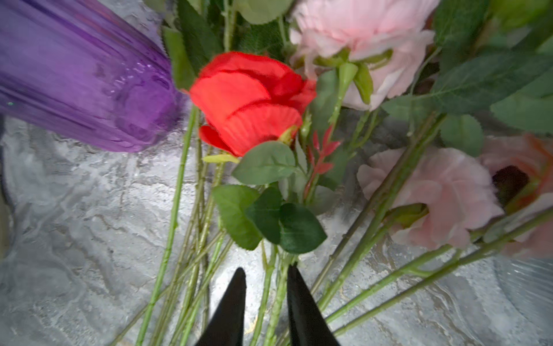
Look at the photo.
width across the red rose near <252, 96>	54mm.
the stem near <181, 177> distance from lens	198mm.
